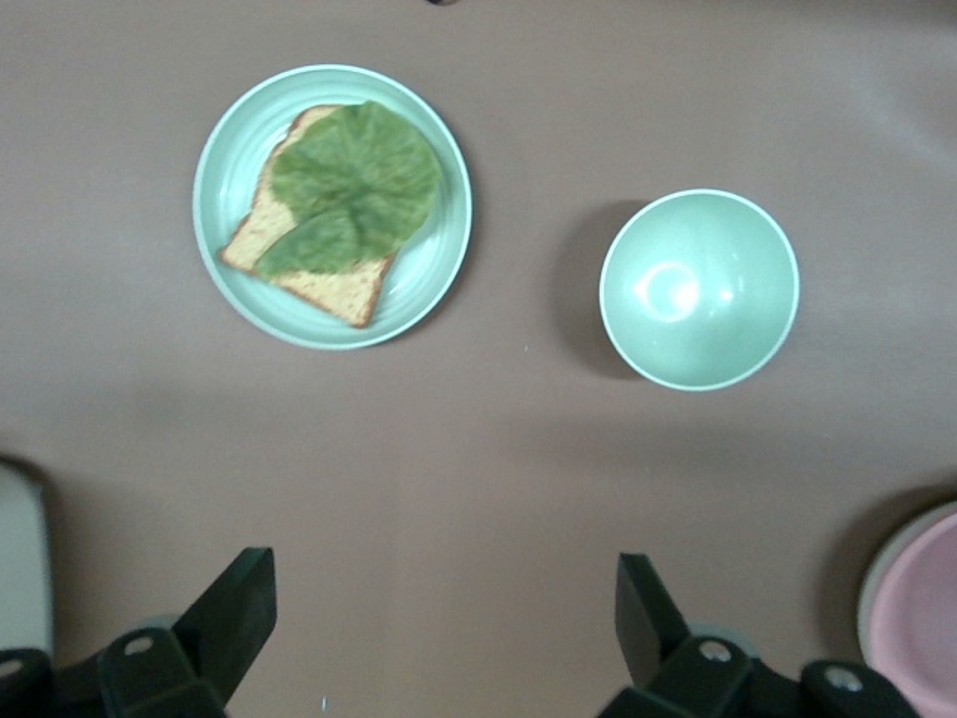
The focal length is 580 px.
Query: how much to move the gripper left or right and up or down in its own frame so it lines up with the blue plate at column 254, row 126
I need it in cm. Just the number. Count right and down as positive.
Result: (-15.6, -21.3)
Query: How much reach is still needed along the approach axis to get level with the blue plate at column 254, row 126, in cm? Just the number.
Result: 27.3
